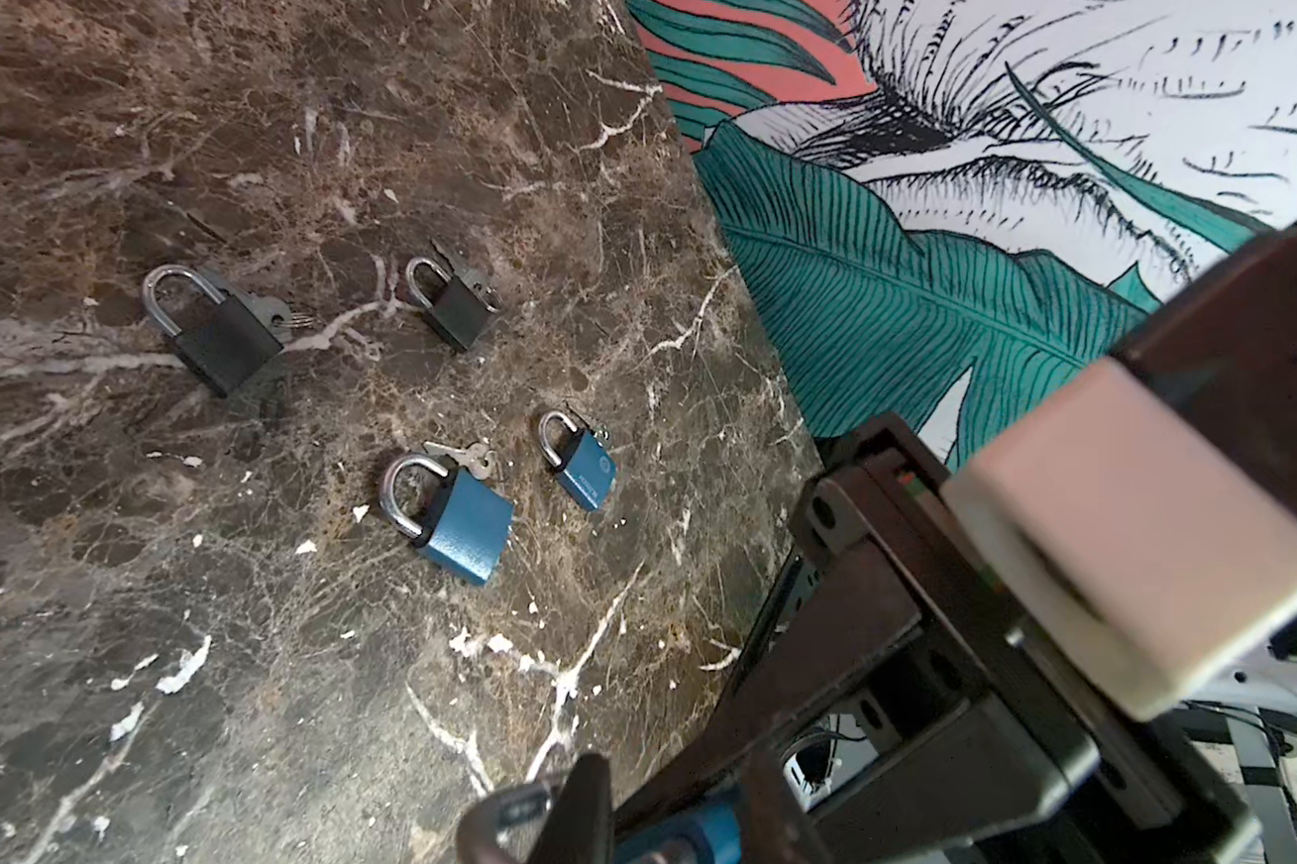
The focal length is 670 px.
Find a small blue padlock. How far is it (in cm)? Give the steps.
Location: (464, 523)
Opposite edges: (386, 470), (501, 552)
Size in the image = sqrt((501 - 386)^2 + (552 - 470)^2) = 141 px
Actual size: about 6.8 cm
Depth = focal length * actual size / size in the image = 670 * 6.8 / 141 = 32.3 cm
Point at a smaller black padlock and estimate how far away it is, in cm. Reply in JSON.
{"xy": [458, 313], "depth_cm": 37.0}
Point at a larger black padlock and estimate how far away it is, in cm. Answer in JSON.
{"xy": [226, 346], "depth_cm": 27.3}
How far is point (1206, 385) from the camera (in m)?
0.07
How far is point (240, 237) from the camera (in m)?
0.30
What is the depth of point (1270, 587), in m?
0.07
